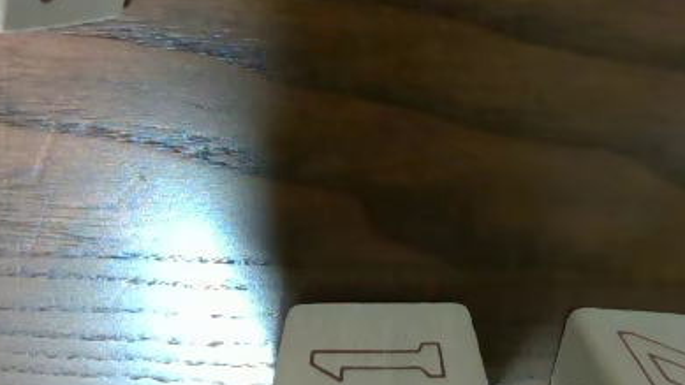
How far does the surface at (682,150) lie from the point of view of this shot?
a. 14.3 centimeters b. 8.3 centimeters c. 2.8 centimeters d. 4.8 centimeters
b.
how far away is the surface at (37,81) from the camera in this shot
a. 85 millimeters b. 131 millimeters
a.
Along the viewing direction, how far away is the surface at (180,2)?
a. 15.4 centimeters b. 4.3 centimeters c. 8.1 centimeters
c.
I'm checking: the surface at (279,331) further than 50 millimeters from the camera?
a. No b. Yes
b.
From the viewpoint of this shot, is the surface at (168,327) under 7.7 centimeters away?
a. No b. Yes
a.
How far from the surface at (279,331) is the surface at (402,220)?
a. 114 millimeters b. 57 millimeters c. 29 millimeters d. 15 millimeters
c.
